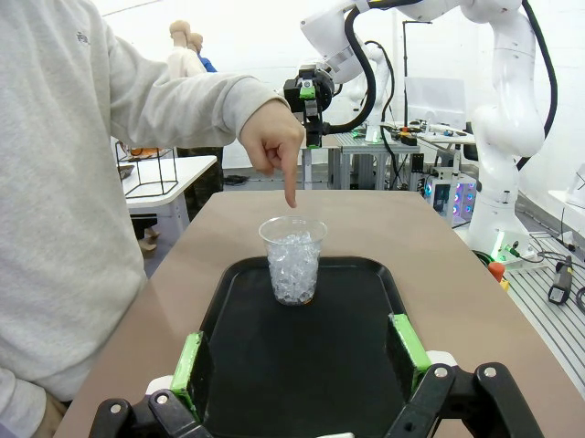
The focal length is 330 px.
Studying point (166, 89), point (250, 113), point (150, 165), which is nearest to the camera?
point (250, 113)

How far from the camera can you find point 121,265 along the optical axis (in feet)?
1.508

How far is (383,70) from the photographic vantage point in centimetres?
209.5

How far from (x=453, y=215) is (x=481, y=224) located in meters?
2.061

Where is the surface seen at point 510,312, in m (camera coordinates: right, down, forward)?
(0.324, 0.131, 0.411)

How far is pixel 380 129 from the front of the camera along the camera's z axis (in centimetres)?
231.3

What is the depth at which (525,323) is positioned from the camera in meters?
0.384

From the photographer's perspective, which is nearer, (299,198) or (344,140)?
(299,198)

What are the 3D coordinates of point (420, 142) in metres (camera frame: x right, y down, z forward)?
(1.014, -0.661, 2.480)

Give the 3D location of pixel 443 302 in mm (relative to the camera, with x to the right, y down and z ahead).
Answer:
(223, 115, 450)

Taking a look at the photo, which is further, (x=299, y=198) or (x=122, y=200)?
(x=299, y=198)

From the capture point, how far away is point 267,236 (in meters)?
0.446

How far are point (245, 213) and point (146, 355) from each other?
0.455 metres

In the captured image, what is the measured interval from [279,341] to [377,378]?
12.9cm

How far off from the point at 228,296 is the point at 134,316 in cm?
14.7

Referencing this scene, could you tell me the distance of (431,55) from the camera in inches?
135.50

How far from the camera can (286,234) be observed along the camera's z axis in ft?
1.560

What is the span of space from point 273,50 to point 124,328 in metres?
3.584

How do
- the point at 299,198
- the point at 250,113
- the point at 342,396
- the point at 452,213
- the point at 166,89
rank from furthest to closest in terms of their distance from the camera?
the point at 452,213 → the point at 299,198 → the point at 166,89 → the point at 250,113 → the point at 342,396

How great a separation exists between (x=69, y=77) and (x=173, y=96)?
0.175 metres

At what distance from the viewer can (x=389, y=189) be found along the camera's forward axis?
2.607m

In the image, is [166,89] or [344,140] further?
[344,140]

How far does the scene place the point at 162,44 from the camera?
10.803ft
